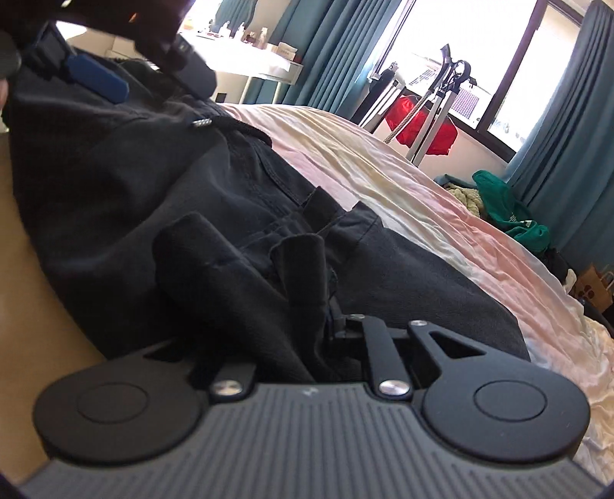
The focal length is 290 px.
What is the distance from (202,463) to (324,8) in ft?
7.413

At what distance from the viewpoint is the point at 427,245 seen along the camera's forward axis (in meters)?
0.417

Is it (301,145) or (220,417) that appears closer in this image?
(220,417)

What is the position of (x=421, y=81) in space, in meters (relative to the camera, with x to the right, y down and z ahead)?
(0.775, -1.100, 1.689)

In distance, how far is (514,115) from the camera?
140.2 centimetres

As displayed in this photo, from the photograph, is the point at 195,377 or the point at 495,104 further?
the point at 495,104

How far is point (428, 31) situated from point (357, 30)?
0.536 m

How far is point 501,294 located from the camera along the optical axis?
41.1 cm

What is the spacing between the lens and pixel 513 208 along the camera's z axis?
54.01 inches

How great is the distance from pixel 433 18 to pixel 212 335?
2.299m

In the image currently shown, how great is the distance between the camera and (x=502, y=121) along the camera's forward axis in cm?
146.5

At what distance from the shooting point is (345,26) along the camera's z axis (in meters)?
1.541

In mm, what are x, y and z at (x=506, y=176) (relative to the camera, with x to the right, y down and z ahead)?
(1178, -373, 1406)

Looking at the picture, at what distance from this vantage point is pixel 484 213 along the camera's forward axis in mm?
1349

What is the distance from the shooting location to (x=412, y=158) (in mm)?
1184

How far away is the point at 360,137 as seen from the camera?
0.656m

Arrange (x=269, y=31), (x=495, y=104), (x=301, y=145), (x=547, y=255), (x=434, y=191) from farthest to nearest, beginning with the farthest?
(x=269, y=31), (x=495, y=104), (x=547, y=255), (x=434, y=191), (x=301, y=145)

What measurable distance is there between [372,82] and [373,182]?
59.83 inches

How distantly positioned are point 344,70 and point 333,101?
0.226 meters

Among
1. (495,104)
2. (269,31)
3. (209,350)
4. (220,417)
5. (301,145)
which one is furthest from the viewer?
(269,31)

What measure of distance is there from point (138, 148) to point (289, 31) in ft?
6.966

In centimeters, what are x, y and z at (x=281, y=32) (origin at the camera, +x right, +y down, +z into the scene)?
(-22.3, -153.4, 172.1)

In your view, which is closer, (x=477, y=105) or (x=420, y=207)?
(x=420, y=207)
